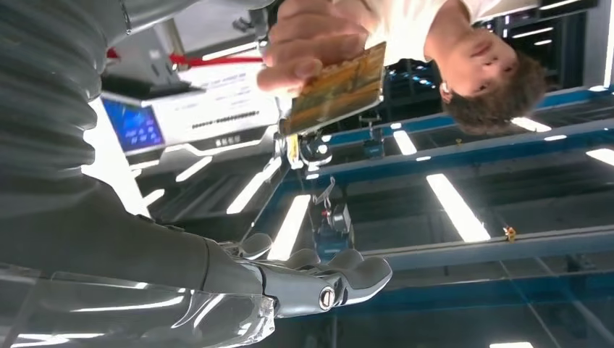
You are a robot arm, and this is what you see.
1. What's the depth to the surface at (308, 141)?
about 231.4 centimeters
